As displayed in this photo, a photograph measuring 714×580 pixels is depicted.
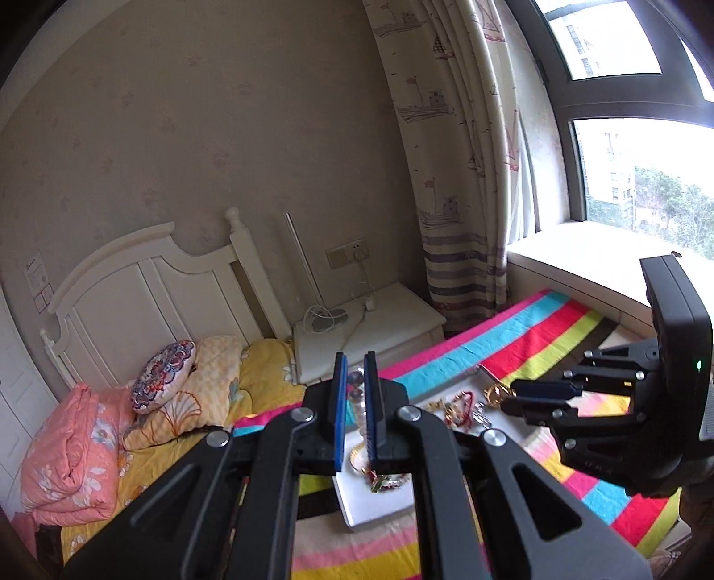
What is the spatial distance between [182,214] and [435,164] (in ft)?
3.216

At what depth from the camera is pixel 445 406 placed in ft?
1.330

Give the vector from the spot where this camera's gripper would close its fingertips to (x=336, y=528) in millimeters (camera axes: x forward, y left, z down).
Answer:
(139, 26, 281)

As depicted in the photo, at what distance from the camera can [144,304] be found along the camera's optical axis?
0.953 m

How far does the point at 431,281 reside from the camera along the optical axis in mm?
988

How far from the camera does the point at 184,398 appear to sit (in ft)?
2.439

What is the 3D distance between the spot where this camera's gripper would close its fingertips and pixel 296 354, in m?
0.899

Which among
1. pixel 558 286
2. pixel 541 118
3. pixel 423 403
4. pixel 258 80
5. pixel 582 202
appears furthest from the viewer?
pixel 258 80

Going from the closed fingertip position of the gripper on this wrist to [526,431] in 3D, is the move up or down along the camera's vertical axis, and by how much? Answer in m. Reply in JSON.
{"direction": "down", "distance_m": 0.167}

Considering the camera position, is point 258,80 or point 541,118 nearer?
point 541,118

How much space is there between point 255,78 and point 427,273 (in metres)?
1.072

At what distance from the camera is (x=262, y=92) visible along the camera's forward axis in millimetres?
846

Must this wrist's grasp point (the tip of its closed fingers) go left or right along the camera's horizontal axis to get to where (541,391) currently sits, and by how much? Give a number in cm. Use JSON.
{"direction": "right", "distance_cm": 13.8}

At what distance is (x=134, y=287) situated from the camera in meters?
0.915

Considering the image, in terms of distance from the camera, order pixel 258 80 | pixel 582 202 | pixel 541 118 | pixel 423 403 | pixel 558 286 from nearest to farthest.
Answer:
pixel 423 403 < pixel 558 286 < pixel 541 118 < pixel 582 202 < pixel 258 80

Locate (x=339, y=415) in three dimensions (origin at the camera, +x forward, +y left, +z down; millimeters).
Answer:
(83, 5, 40)

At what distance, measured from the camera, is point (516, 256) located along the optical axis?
686 millimetres

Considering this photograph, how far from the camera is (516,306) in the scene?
583 millimetres

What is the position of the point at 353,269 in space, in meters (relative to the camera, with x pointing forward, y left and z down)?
(1.189, 0.009, -0.106)

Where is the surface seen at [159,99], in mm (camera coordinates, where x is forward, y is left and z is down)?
(727, 844, -837)

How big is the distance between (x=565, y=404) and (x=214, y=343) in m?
1.141

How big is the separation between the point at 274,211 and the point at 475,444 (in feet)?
3.579

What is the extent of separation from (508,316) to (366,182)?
0.788 meters

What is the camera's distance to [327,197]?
3.487ft

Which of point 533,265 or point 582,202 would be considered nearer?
point 533,265

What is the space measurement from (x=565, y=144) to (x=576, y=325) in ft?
2.269

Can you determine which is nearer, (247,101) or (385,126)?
(247,101)
